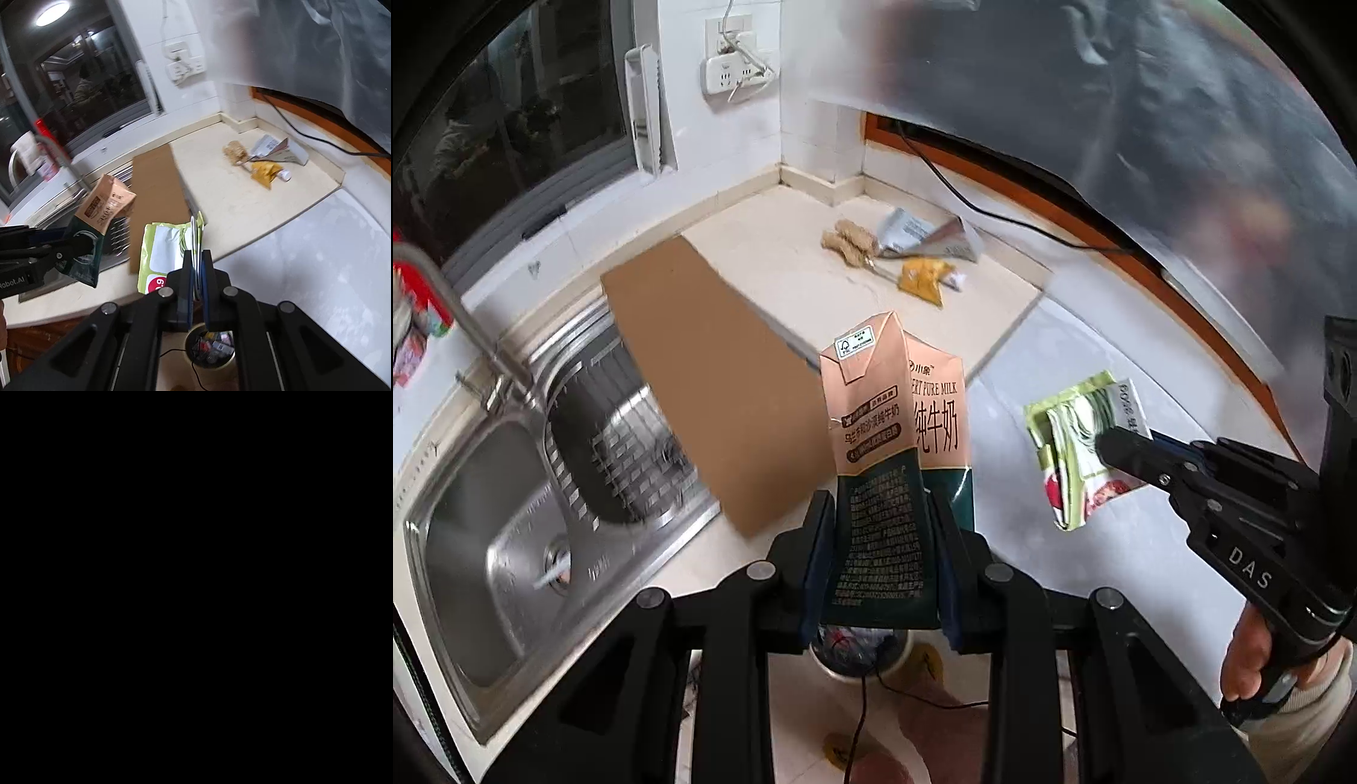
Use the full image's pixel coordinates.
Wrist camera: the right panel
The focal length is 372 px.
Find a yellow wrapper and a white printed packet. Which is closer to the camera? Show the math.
Yellow wrapper: at (924, 278), depth ≈ 44.3 cm
White printed packet: at (905, 229), depth ≈ 53.2 cm
Comparison: 44.3 < 53.2
Answer: yellow wrapper
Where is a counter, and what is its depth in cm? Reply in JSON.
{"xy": [766, 273], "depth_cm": 47.7}
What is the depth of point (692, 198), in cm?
51.1
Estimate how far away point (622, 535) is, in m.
0.292
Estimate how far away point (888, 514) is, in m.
0.100
